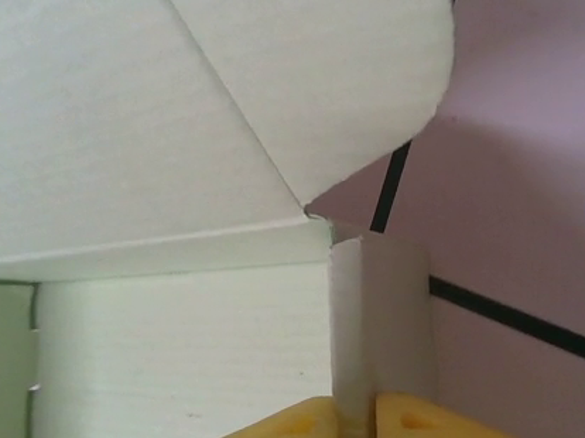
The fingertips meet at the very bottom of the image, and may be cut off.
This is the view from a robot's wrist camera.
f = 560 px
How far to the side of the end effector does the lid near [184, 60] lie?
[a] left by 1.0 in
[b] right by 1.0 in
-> a
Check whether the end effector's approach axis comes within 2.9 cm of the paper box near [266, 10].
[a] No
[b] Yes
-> a
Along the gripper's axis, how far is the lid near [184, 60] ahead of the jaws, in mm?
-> 13 mm
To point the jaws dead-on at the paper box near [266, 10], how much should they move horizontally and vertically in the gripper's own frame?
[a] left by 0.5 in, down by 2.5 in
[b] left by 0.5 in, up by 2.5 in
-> b
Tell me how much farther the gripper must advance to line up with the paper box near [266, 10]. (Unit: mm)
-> 6 mm
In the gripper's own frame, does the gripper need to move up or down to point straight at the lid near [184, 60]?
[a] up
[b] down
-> a
